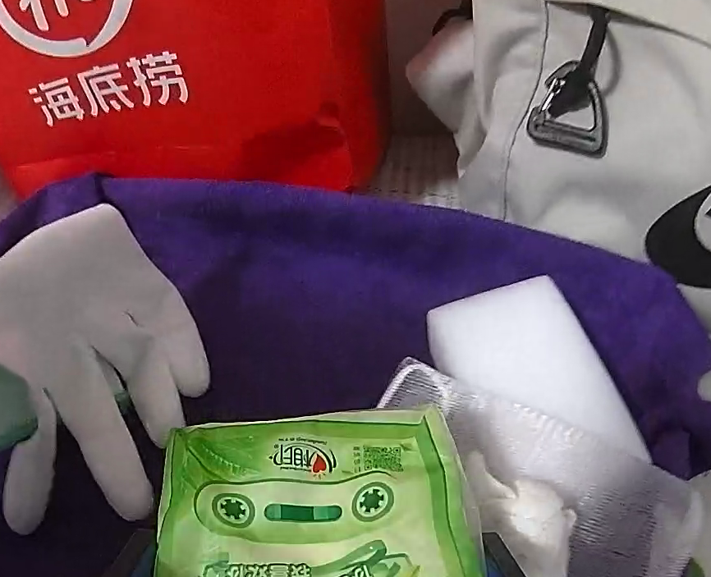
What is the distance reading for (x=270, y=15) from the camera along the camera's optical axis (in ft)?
0.58

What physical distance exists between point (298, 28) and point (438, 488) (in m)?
0.17

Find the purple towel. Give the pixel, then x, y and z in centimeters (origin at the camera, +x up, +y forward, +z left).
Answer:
[306,277], at (0.5, 22.6, 2.2)

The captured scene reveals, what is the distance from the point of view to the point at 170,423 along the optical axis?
16.8 cm

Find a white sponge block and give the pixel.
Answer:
[503, 335]

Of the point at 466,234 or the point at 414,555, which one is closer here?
the point at 414,555

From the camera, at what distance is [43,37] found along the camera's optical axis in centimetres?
18.6

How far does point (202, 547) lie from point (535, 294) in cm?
13.7

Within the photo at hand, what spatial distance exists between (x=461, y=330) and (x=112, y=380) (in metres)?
0.13

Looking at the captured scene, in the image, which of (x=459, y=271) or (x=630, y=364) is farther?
(x=459, y=271)

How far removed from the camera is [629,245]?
0.623 feet

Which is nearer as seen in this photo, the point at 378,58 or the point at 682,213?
the point at 682,213

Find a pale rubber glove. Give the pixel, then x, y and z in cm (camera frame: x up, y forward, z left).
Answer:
(59, 350), at (-1.9, 16.7, 11.1)

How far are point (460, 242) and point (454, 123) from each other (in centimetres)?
7.6

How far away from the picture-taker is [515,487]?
122 millimetres

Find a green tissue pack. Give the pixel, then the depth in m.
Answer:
[314,531], 0.098 m

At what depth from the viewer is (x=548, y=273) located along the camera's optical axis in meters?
0.19

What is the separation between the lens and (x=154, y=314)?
0.647 feet

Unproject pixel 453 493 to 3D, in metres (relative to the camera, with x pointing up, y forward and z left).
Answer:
(-0.045, 0.105, -0.023)

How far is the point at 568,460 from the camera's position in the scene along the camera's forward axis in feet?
0.42

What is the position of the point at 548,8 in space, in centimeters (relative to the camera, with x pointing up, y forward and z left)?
(12.3, 18.0, -8.1)
